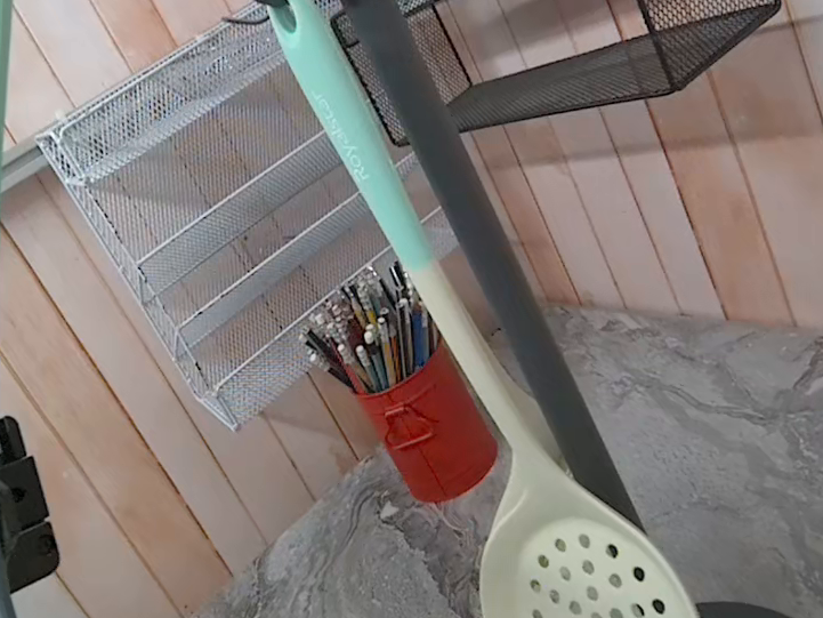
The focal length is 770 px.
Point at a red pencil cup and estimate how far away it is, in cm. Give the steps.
Location: (432, 428)
Endpoints: (405, 380), (469, 488)
Apparent span = √((469 − 405)² + (488 − 380)²) = 126 px
Physical span ≈ 11.3 cm
Depth = focal length × physical span ÷ apparent span = 770 × 11.3 ÷ 126 = 69.1 cm
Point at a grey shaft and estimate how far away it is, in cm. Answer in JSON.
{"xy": [379, 24], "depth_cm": 29.1}
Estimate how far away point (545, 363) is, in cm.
33.7
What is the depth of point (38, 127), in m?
0.740
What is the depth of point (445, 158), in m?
0.311
